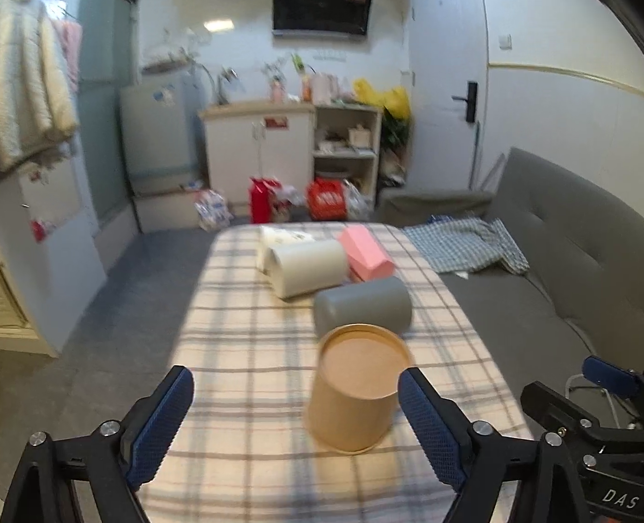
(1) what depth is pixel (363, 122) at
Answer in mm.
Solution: Roughly 2017 millimeters.
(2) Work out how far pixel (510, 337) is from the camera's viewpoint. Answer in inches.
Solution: Roughly 25 inches.
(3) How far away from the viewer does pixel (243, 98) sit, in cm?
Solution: Roughly 191 centimeters.
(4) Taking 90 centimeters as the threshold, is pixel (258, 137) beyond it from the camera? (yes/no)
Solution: Yes.
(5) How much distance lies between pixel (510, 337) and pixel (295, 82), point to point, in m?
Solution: Roughly 2.18 meters.
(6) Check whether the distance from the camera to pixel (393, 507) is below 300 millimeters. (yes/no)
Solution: Yes.
